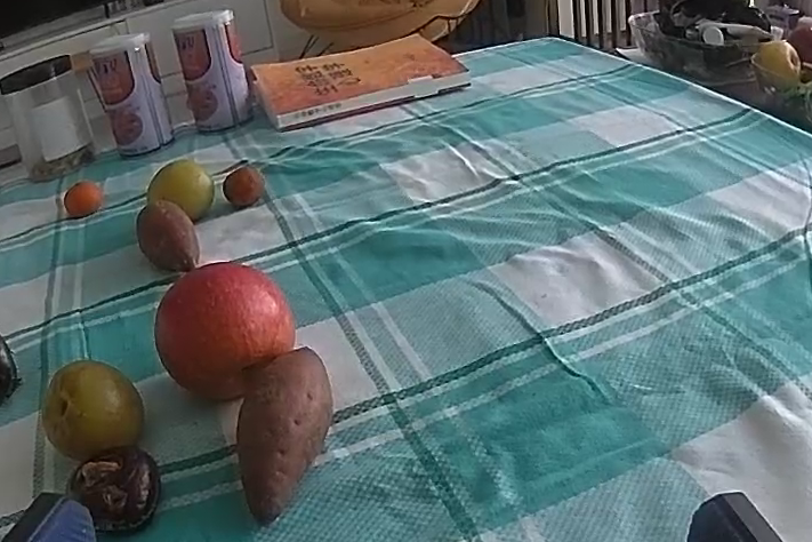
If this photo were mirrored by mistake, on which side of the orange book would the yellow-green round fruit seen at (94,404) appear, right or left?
Right.

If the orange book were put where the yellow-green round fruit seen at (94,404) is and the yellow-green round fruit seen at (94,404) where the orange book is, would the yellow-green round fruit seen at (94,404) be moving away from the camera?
Yes.

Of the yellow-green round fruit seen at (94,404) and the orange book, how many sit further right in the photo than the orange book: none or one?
None.

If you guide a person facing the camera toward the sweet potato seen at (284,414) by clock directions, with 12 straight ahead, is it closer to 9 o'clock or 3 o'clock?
3 o'clock.

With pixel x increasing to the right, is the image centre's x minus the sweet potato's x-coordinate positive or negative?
Positive.

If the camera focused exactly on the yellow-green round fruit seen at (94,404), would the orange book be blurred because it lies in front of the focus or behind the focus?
Behind the focus.

